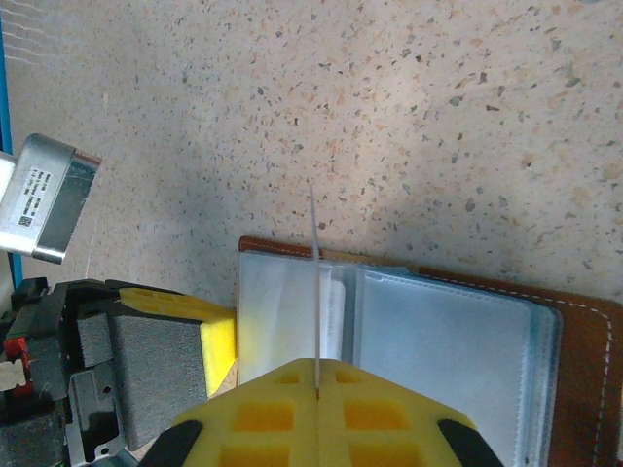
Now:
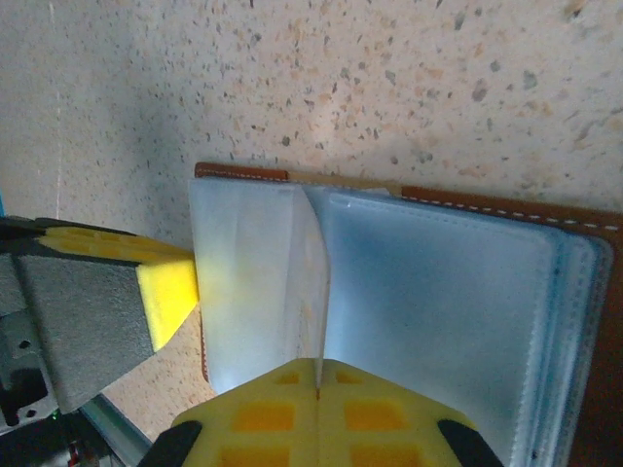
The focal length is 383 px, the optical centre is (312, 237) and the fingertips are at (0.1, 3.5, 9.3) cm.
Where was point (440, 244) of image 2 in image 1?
[450, 310]
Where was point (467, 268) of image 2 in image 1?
[469, 329]
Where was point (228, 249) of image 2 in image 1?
[271, 312]
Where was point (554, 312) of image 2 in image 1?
[532, 357]
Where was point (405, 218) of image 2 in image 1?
[425, 290]
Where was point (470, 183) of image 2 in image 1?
[466, 267]
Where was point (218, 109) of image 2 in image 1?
[262, 195]
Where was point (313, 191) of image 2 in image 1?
[346, 266]
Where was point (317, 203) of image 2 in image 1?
[348, 276]
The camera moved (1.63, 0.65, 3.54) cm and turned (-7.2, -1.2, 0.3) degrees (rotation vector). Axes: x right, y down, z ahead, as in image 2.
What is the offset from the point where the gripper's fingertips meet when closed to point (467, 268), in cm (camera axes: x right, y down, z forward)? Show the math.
Same point in image 1: (469, 329)
Lens distortion: small, but the point shifts too little to triangulate reliably
Estimated depth ~ 8.2 cm
Right of the camera = (x - centre x) * depth / focal length = (467 - 312) * 8.2 / 383 = 3.3 cm
Down from the camera = (y - centre y) * depth / focal length = (268 - 237) * 8.2 / 383 = 0.7 cm
Offset = (right, down, depth) - fingertips = (3.3, 0.7, 8.2) - (0.1, 3.5, 9.3) = (3.2, -2.8, -1.1) cm
Between the fingers? no
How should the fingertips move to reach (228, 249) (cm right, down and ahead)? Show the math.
Same point in image 1: (271, 312)
Lens distortion: small
Corrected for the turn = (271, 312) rotated by (7.2, 1.2, -0.3) degrees = (280, 263)
Disparity in x = 280 - 228 = 52 px
Pixels from centre = 280 - 312 = -32 px
Depth = (focal length * move right - pixels from centre * move ahead) / disparity = (383 * 1.63 - (-32) * 3.54) / 52 = (624.29 - (-113.28)) / 52 = 737.57 / 52 = 14.2 cm
Right of the camera = (x - centre x) * depth / focal length = (228 - 312) * 14.2 / 383 = -3.1 cm
Down from the camera = (y - centre y) * depth / focal length = (249 - 237) * 14.2 / 383 = 0.4 cm
Offset = (right, down, depth) - fingertips = (-3.1, 0.4, 14.2) - (0.1, 3.5, 9.3) = (-3.2, -3.1, 4.9) cm
Between the fingers? no
